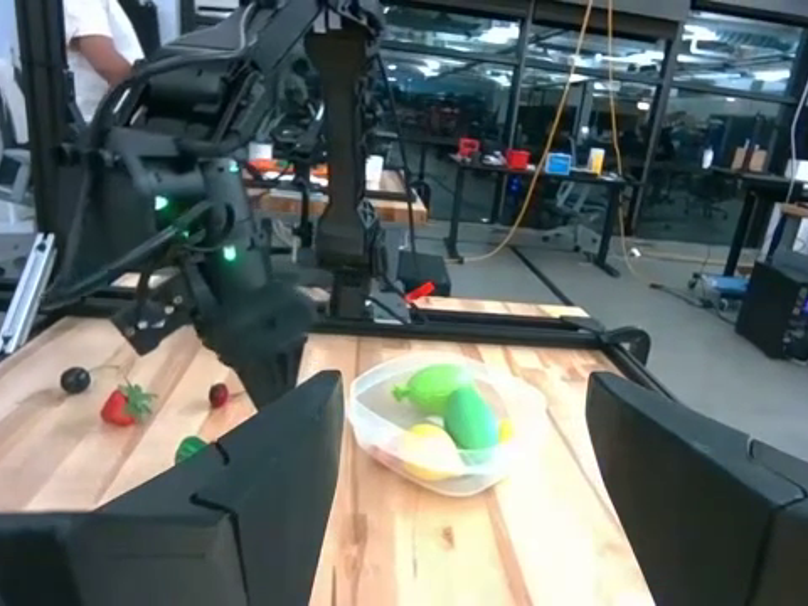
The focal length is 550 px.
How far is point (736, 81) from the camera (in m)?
4.442
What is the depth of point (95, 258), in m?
0.330
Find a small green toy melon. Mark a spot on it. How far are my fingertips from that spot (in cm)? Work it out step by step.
Where the fingertips would meet: at (483, 394), depth ≈ 10.9 cm
Small green toy melon: at (440, 379), depth ≈ 53.5 cm
Ahead = object depth - fingertip depth = 53.5 - 10.9 = 42.6 cm
Right of the fingertips ≈ -0.1 cm
Down from the fingertips ≈ 5.8 cm
Distance = sqrt(ahead^2 + right^2 + down^2) = sqrt(42.6^2 + (-0.1)^2 + 5.8^2) = 43.0 cm
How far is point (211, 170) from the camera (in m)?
0.361
